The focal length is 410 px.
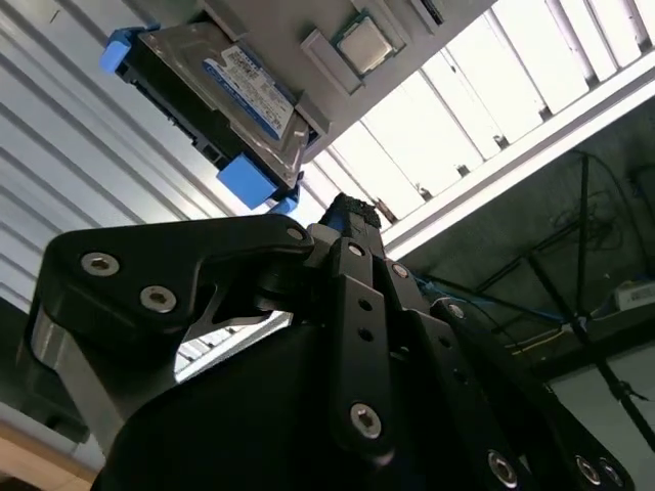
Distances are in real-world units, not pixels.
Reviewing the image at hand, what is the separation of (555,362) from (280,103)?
1702 millimetres

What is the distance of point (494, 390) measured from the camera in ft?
0.320

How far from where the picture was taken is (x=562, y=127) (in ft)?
1.131

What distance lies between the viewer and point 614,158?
1.189 m

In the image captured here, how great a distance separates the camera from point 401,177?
377 millimetres

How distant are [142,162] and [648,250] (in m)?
1.581

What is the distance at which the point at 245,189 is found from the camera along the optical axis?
214mm

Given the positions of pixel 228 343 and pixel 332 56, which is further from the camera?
pixel 228 343

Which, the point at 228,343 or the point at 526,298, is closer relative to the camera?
the point at 228,343

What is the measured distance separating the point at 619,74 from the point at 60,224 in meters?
0.534

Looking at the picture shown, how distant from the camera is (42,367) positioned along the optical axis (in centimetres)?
7.8

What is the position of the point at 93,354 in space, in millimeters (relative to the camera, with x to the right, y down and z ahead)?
(-40, 19, 69)

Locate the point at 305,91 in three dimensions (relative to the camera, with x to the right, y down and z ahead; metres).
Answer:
(-0.016, -0.124, 0.330)

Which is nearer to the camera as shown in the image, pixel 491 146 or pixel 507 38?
pixel 507 38

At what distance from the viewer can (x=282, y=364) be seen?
0.077 meters

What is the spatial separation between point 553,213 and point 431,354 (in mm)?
1397

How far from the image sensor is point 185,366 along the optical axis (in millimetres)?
528

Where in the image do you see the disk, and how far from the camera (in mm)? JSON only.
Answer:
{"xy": [230, 87], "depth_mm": 229}
